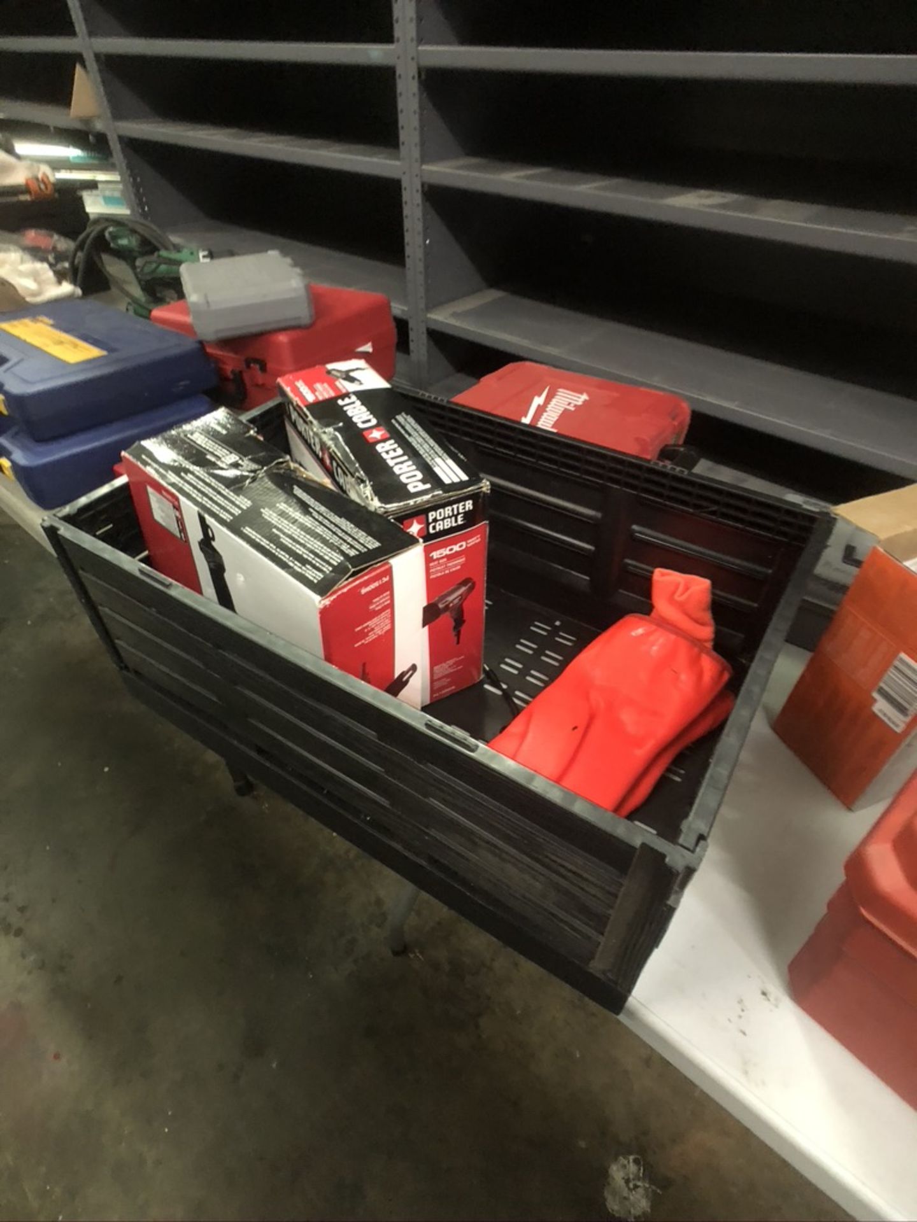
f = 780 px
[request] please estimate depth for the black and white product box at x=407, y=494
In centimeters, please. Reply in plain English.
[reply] The range from the camera to the black and white product box at x=407, y=494 is 72.3 cm.
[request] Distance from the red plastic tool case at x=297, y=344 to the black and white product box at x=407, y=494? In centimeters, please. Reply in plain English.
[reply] The direct distance between the black and white product box at x=407, y=494 and the red plastic tool case at x=297, y=344 works out to 54.8 cm.
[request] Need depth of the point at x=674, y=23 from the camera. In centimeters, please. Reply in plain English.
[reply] Relative to the camera, the point at x=674, y=23 sits at a depth of 128.1 cm.
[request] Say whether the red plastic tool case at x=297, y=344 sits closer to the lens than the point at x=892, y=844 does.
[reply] no
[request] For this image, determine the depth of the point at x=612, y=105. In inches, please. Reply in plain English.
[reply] The estimated depth of the point at x=612, y=105 from the camera is 54.5 in.
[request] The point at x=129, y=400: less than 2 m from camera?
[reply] yes
